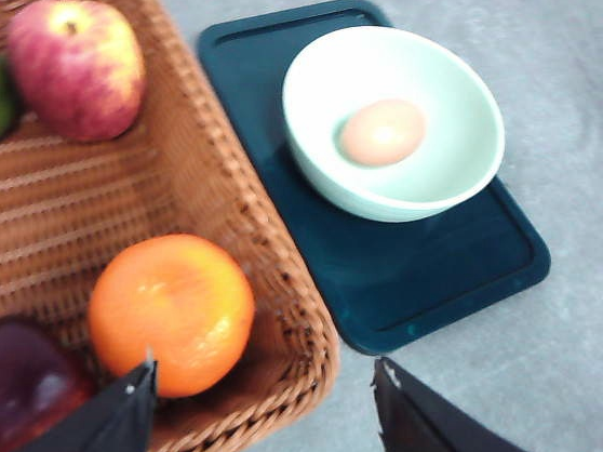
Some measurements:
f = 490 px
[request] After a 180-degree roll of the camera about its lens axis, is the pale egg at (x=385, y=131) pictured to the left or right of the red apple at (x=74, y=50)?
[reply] Left.
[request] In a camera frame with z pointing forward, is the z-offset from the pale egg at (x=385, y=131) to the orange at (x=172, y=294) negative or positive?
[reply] Negative.
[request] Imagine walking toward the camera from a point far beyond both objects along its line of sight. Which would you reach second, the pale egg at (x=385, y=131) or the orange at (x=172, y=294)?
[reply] The orange.
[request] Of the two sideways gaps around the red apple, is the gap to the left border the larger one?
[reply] No.
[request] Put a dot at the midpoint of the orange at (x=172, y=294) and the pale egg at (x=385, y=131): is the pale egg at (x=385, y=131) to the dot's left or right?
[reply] Right.
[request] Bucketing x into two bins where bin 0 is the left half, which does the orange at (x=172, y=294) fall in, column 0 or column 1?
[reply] Column 0.
